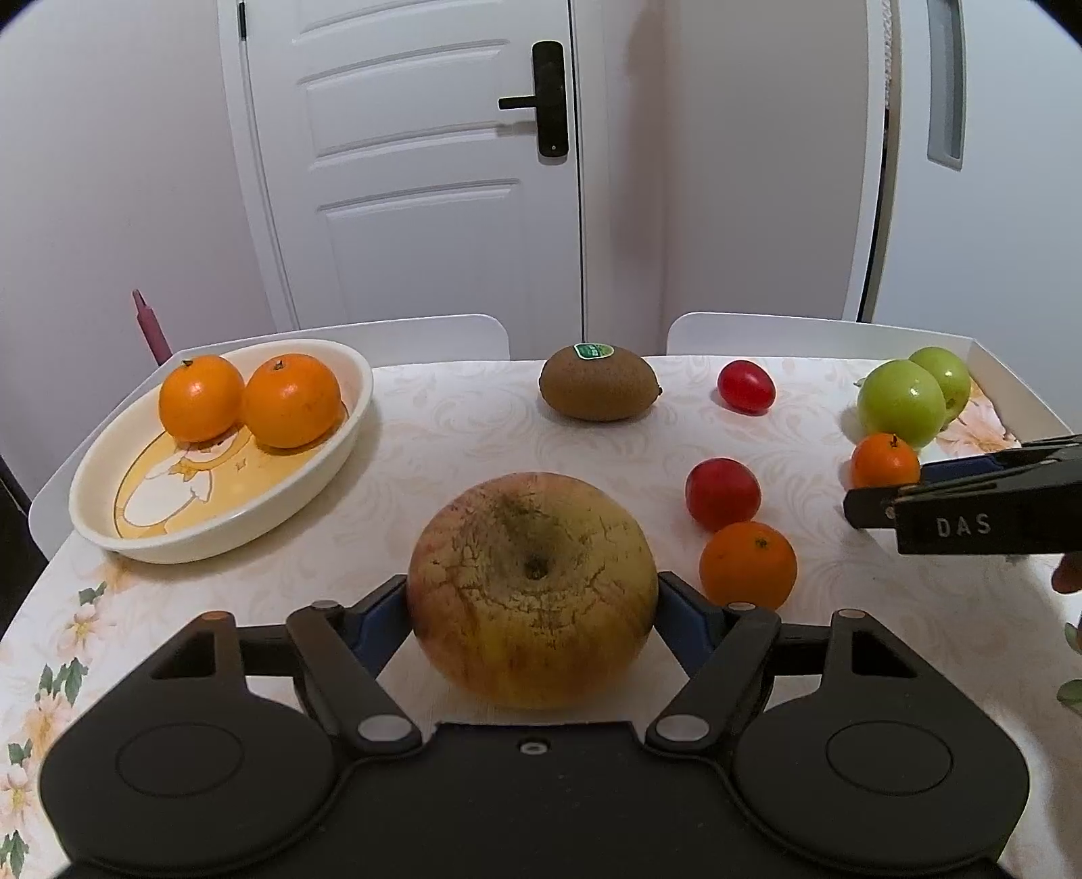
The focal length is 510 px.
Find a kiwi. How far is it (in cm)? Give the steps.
Location: (599, 381)
Opposite edges: (539, 383), (658, 383)
Apparent span = 658 − 539 = 119 px
Actual span ≈ 6.3 cm
Distance = focal length × actual span ÷ apparent span = 510 × 6.3 ÷ 119 = 27.0 cm
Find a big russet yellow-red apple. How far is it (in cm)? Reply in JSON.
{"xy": [531, 587], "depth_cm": 11.8}
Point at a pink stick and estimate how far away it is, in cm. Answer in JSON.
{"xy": [153, 332], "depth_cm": 39.7}
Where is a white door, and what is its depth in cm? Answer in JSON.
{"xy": [420, 161], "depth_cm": 93.7}
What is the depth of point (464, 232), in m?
1.045
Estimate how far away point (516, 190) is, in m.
0.978
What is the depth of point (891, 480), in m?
0.194
